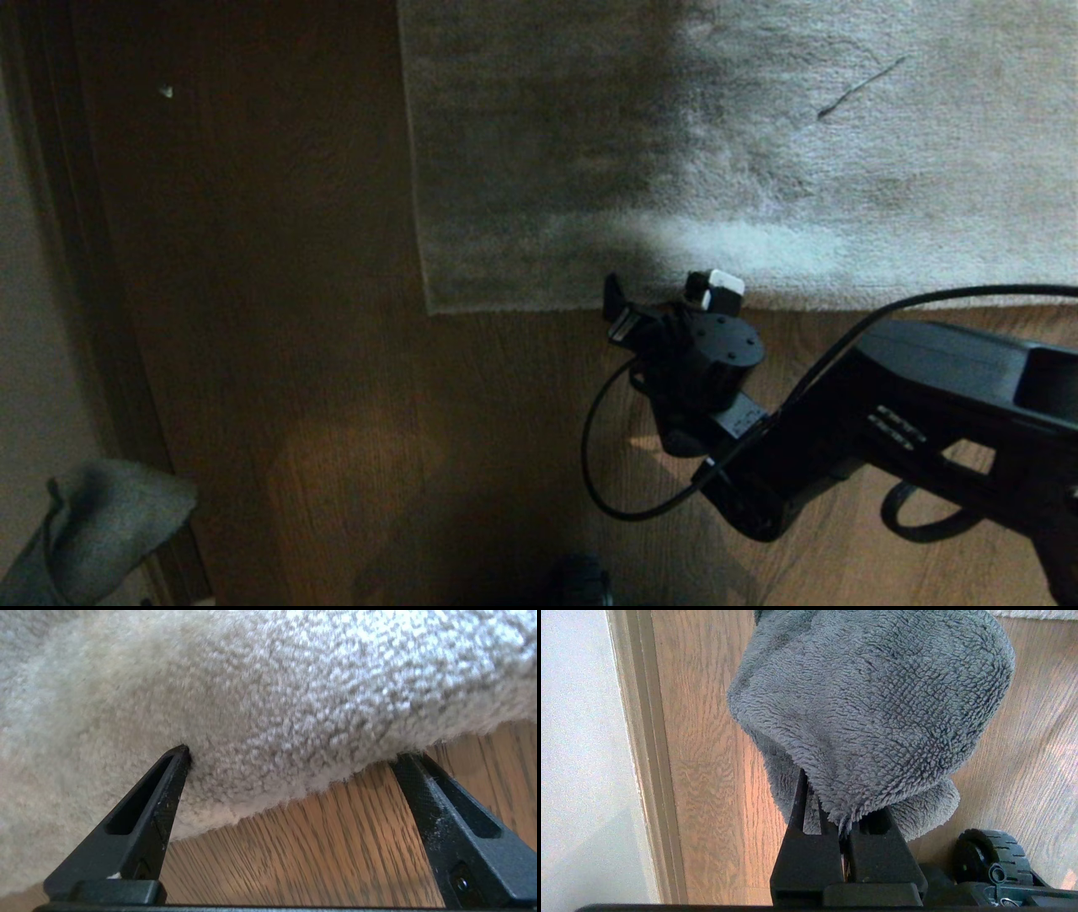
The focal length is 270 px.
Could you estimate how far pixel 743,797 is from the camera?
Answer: 54.0 centimeters
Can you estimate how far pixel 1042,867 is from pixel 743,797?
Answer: 67.8 centimeters
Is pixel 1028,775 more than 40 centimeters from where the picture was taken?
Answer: yes
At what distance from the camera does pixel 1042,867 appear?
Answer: 60.6 centimeters
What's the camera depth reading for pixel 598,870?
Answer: 42.1 centimeters
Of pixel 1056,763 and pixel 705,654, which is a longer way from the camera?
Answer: pixel 1056,763
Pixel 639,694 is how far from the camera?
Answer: 41.8 centimeters
